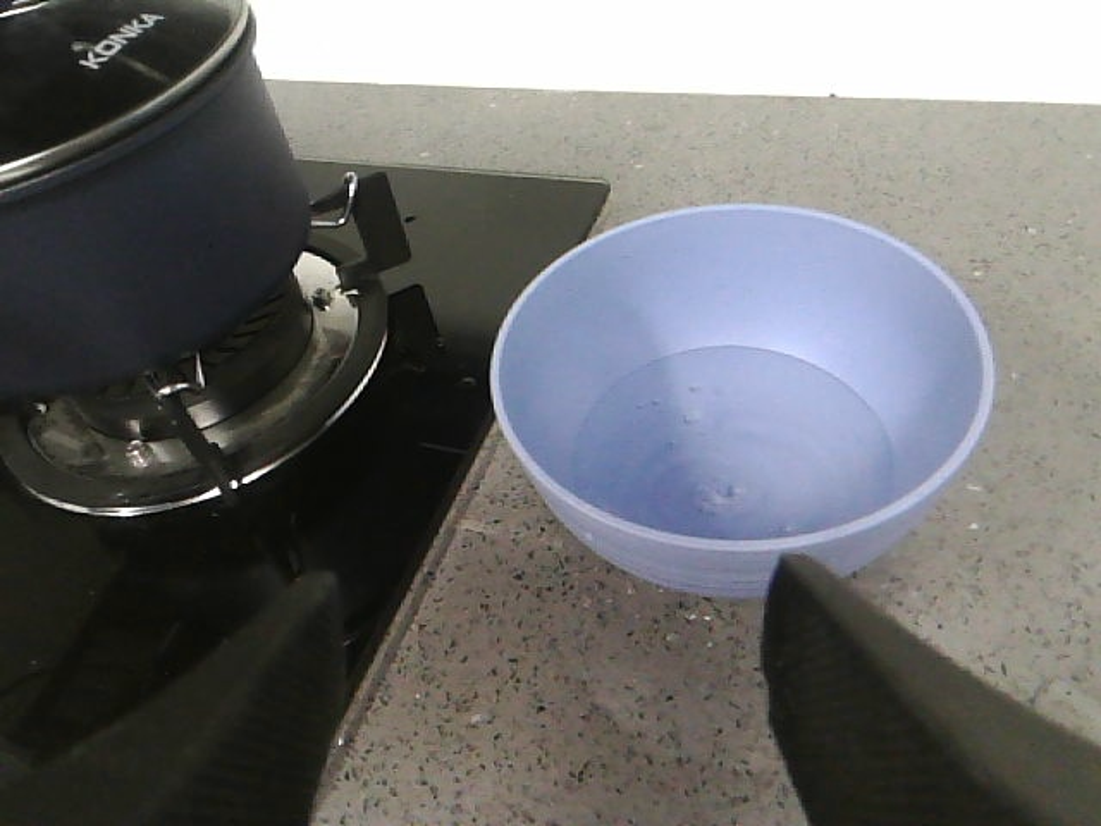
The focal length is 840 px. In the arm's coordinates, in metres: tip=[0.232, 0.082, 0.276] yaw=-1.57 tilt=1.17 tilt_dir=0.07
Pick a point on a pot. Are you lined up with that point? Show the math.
Pot: pixel (155, 202)
Where the gripper would land if lowered straight down: below the image
Gap right in the image ~ -0.126 m
Gap up in the image ~ 0.173 m
Image right, in the arm's axes = (cos(yaw), sin(yaw)) = (cos(-1.57), sin(-1.57)) = (0.001, -1.000)
Image up, in the arm's axes = (-sin(yaw), cos(yaw)) = (1.000, 0.001)
Move = gap right * image right + gap up * image up = -0.126 * (0.001, -1.000) + 0.173 * (1.000, 0.001) = (0.173, 0.126) m
Goal = tip + move = (0.232, 0.082) + (0.173, 0.126) = (0.405, 0.208) m
Distance to move = sqrt(0.173**2 + 0.126**2) = 0.214 m
Lined up (within 0.02 m)? 0.214 >= 0.02, so no
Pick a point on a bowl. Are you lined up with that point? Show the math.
Bowl: pixel (735, 386)
Where the gripper would land if lowered straight down: below the image
Gap right in the image ~ 0.051 m
Gap up in the image ~ 0.168 m
Image right, in the arm's axes = (cos(yaw), sin(yaw)) = (cos(-1.57), sin(-1.57)) = (0.001, -1.000)
Image up, in the arm's axes = (-sin(yaw), cos(yaw)) = (1.000, 0.001)
Move = gap right * image right + gap up * image up = 0.051 * (0.001, -1.000) + 0.168 * (1.000, 0.001) = (0.168, -0.051) m
Goal = tip + move = (0.232, 0.082) + (0.168, -0.051) = (0.400, 0.031) m
Distance to move = sqrt(0.168**2 + (-0.051)**2) = 0.176 m
Lined up (within 0.02 m)? 0.176 >= 0.02, so no
